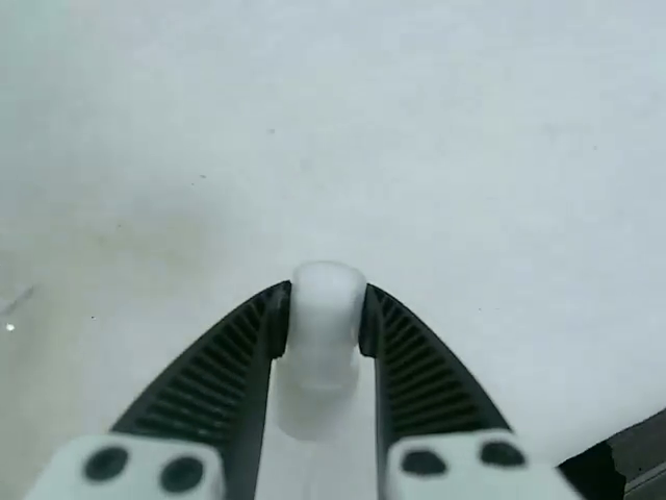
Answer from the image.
Input: For point (84, 118) and point (361, 423), which is farther from the camera?
Output: point (361, 423)
Input: depth of point (144, 270)
Use mm.
Output: 224 mm
Input: i need the depth for point (299, 363)
Use mm.
Output: 141 mm
